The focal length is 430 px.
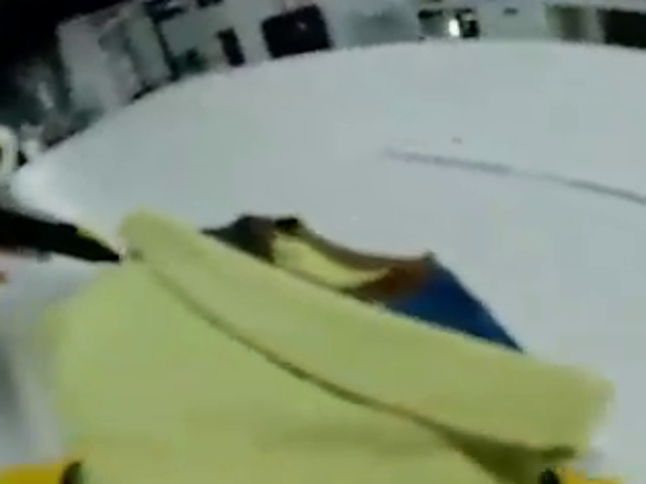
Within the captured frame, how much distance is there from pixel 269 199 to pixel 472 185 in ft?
0.60

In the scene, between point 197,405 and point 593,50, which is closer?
point 197,405

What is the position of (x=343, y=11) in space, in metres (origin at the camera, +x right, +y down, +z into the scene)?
(0.148, -1.515, 2.534)

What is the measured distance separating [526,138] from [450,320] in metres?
0.26

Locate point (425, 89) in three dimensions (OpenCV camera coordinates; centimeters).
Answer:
(15.0, -22.3, 58.8)

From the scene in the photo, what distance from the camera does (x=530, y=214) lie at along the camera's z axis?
278mm

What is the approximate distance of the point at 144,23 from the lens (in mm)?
4880

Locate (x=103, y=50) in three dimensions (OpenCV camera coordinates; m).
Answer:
(-2.829, -2.579, 4.730)

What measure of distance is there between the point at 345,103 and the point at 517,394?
545 millimetres

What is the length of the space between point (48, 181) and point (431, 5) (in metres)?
2.19

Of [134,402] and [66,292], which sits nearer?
[134,402]

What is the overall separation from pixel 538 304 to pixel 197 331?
0.652ft

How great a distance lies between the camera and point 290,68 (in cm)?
105.3

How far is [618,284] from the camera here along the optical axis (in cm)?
20.1

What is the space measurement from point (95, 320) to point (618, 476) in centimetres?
33.8

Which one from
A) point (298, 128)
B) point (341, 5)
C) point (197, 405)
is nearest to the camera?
point (197, 405)

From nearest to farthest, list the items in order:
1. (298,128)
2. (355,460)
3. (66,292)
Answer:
1. (355,460)
2. (66,292)
3. (298,128)

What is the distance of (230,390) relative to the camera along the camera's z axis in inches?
8.06

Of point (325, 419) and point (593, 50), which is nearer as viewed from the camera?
point (325, 419)

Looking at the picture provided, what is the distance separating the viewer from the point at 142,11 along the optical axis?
480.2 cm

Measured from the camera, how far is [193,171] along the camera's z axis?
21.49 inches

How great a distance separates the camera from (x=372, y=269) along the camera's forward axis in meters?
0.26

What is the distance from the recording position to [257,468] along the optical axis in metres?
0.16
